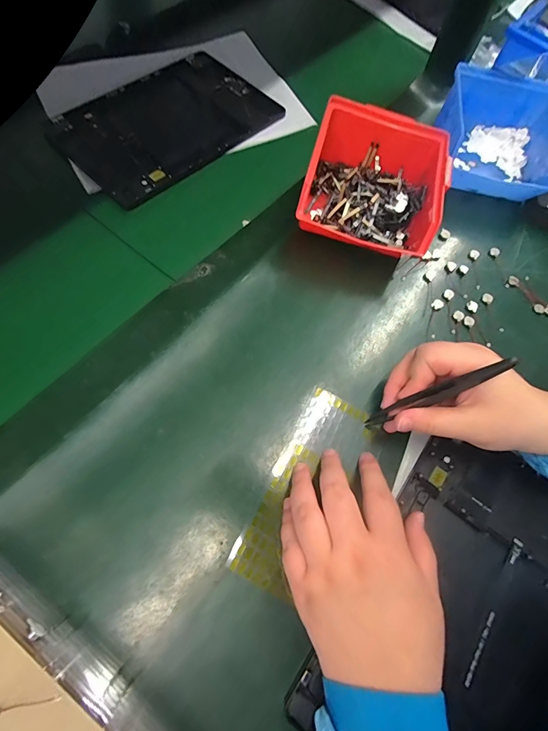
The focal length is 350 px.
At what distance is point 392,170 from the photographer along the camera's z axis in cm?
36.3

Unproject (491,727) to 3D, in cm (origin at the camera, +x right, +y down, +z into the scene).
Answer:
(13.5, 22.4, 21.6)

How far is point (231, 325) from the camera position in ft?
1.00

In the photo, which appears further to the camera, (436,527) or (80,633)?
(436,527)

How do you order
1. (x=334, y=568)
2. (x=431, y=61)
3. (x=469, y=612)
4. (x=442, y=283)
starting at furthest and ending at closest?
1. (x=431, y=61)
2. (x=442, y=283)
3. (x=469, y=612)
4. (x=334, y=568)

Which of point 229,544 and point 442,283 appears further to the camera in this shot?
point 442,283

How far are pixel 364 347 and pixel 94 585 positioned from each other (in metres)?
0.27

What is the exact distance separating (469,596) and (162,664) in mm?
209

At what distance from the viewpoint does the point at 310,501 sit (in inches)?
9.11

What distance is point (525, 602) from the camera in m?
0.24

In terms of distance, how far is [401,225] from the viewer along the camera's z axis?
0.35 m

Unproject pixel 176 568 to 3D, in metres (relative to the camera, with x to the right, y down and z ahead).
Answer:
(-0.066, 0.137, 0.236)

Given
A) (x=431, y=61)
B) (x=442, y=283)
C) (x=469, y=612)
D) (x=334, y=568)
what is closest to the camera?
(x=334, y=568)

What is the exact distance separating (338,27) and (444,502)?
2.310 feet

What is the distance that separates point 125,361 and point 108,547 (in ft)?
0.44

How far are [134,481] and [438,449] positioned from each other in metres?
0.23

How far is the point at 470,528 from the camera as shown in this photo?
26.0 cm

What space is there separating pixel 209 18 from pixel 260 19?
3.40 inches

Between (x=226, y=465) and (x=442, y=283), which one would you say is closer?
(x=226, y=465)

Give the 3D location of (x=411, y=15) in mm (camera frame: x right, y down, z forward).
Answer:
(213, -542, 541)

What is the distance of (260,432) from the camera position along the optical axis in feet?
0.91

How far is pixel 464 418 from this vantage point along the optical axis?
23.9cm

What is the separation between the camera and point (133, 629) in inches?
8.69
